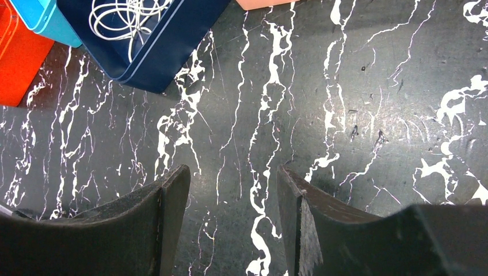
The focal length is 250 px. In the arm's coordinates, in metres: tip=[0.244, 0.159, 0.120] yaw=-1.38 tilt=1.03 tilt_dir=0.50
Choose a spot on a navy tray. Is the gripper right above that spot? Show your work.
Navy tray: at (190, 15)
Spot straight below the gripper: (284, 166)
Offset right in the picture ≈ -0.084 m
Offset up in the picture ≈ 0.157 m
Picture right, in the arm's axes = (cos(yaw), sin(yaw)) = (cos(-1.38), sin(-1.38)) = (0.190, -0.982)
Picture up, in the arm's axes = (-sin(yaw), cos(yaw)) = (0.982, 0.190)
Move = offset right × picture right + offset up × picture up = -0.084 × (0.190, -0.982) + 0.157 × (0.982, 0.190) = (0.138, 0.112) m
Target = tip + move = (0.244, 0.159) + (0.138, 0.112) = (0.382, 0.271) m
Distance to move = √(0.138² + 0.112²) = 0.178 m
Lined up (within 0.02 m)? 0.178 ≥ 0.02, so no
